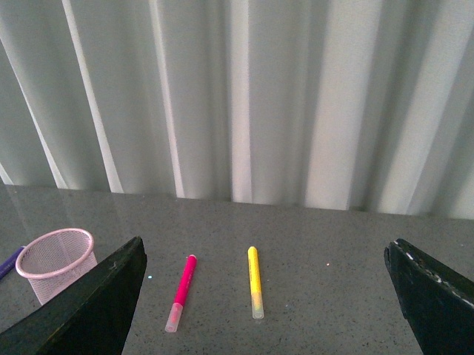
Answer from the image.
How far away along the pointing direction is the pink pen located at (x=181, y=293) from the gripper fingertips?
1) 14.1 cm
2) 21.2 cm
2) 21.2 cm
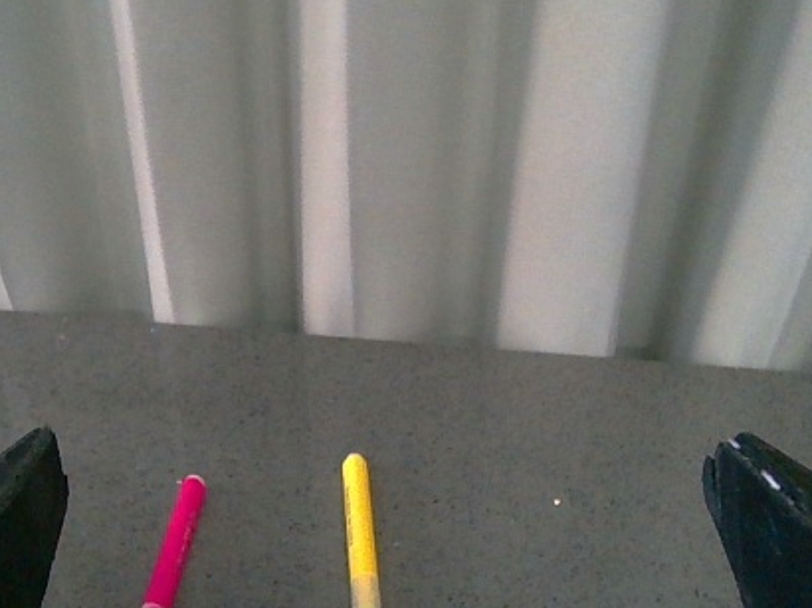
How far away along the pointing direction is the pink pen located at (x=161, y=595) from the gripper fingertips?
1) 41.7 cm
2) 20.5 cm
2) 20.5 cm
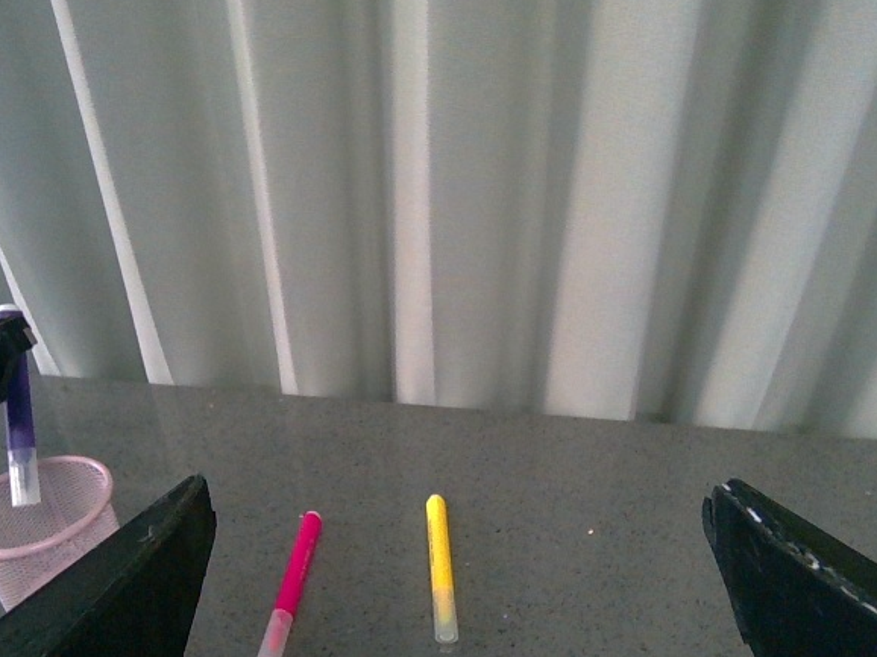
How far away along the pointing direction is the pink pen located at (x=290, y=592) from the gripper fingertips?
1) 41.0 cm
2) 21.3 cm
2) 21.3 cm
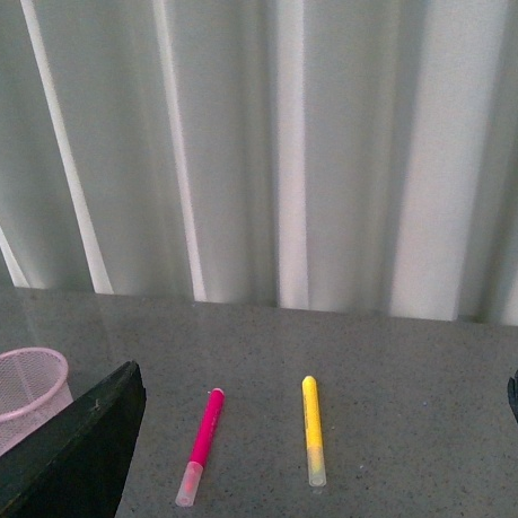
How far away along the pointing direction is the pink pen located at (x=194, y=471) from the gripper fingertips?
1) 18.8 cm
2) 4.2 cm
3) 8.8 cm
1) 18.8 cm
